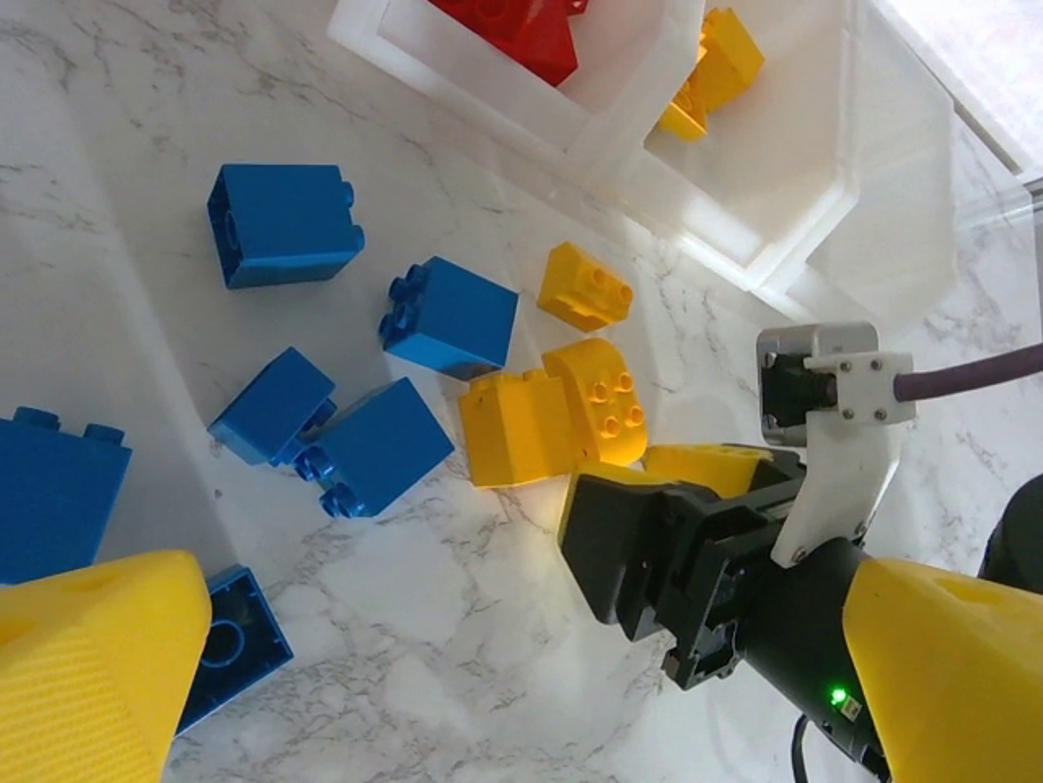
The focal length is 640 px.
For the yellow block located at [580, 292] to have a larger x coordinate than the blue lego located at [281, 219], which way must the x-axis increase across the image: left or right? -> Right.
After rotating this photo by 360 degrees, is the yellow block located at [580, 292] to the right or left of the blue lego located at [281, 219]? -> Right.
